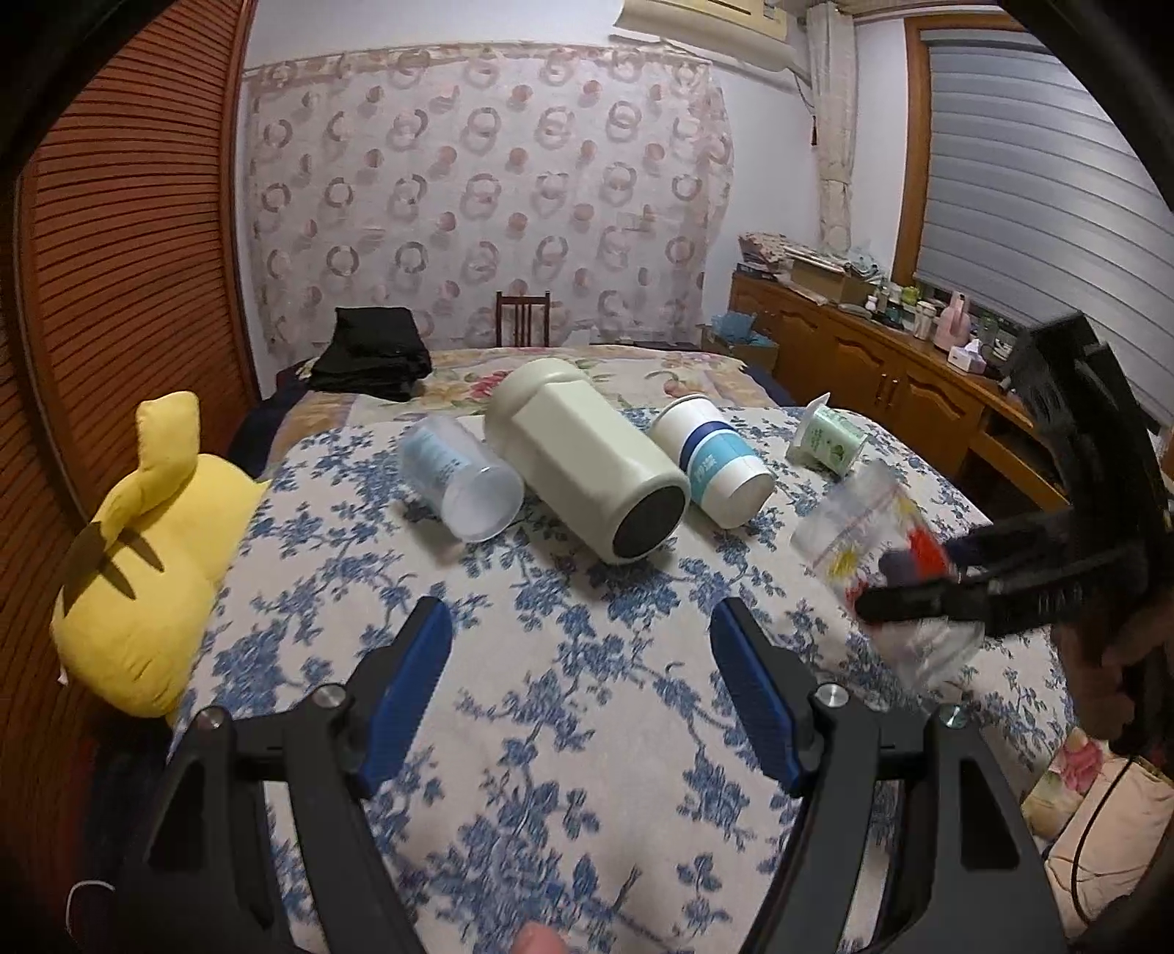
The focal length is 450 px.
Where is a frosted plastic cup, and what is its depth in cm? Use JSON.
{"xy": [475, 492], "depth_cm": 26.1}
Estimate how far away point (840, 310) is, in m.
1.459
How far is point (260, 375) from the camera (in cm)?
170.5
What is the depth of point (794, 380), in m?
1.763
